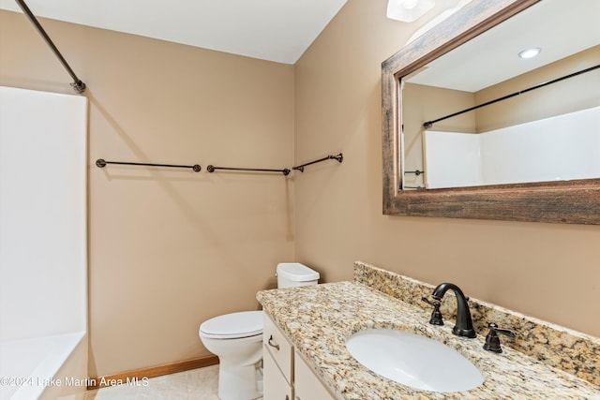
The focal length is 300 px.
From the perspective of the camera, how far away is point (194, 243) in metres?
2.25

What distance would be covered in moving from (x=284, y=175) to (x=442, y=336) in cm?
183

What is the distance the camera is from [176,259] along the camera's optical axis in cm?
220

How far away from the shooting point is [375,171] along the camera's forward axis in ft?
4.94

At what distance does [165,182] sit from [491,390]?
216cm

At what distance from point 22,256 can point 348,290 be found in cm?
198

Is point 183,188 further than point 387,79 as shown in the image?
Yes

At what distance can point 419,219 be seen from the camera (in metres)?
1.24

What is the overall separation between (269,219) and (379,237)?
1.19 meters

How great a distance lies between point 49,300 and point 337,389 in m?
2.05

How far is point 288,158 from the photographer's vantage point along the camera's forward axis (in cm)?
256

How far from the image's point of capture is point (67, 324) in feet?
6.22

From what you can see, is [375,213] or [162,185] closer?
[375,213]

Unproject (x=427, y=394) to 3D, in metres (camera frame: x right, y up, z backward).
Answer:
(0.28, -0.43, -0.65)

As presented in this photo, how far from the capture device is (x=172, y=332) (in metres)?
2.17

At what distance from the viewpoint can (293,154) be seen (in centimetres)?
257

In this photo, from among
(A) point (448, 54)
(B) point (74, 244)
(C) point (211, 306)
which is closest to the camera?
(A) point (448, 54)

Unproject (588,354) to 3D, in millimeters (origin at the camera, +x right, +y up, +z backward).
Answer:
(673, -361, -694)

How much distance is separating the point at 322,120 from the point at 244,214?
0.97m

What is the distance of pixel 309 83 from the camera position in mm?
2270

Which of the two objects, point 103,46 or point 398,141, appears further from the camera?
point 103,46

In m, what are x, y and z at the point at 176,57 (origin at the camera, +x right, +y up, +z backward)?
(-0.93, 1.07, -2.24)

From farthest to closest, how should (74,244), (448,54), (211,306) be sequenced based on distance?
(211,306) > (74,244) > (448,54)
